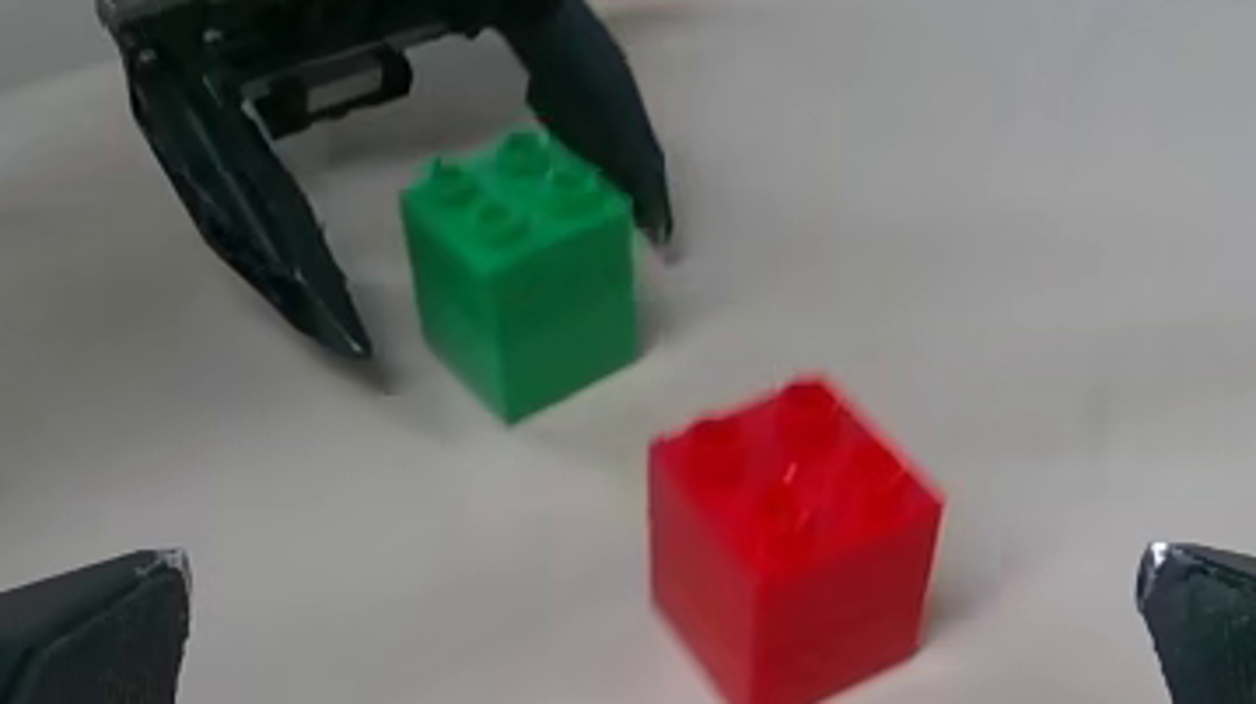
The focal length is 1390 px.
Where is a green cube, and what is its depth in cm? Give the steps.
Pixel: (519, 232)
Edge pixels: (486, 152), (570, 394)
Apparent span = sqrt((570 - 486)^2 + (394 - 152)^2) = 256 px
Real span ≈ 4.6 cm
Depth = focal length * real span / apparent span = 1390 * 4.6 / 256 = 25.0 cm
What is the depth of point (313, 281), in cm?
25.3
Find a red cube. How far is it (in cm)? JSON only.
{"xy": [799, 530], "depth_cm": 18.3}
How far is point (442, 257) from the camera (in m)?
0.240
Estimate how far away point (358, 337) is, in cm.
25.5
